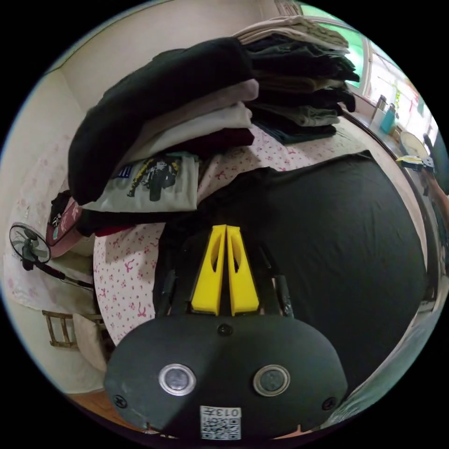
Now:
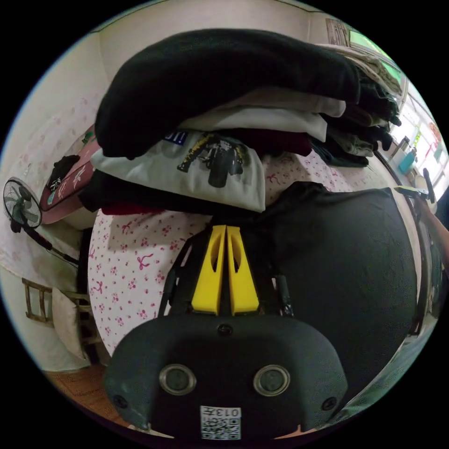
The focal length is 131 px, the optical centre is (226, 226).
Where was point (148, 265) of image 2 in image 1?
[132, 268]
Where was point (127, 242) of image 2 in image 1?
[117, 254]
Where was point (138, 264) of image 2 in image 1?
[126, 268]
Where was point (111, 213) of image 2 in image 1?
[102, 235]
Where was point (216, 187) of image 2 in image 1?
[154, 201]
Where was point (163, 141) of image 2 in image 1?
[116, 178]
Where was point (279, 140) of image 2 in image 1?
[215, 140]
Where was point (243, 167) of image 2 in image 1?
[176, 178]
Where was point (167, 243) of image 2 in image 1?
[142, 249]
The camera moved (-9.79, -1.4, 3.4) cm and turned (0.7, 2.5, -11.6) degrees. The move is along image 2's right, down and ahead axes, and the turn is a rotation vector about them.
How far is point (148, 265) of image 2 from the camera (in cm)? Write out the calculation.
Match in image 1: (132, 268)
Lens distortion: too large to triangulate
Depth by eye ≈ 18.3 cm
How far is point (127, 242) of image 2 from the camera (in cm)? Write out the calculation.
Match in image 1: (117, 254)
Lens distortion: too large to triangulate
Depth by eye ≈ 20.0 cm
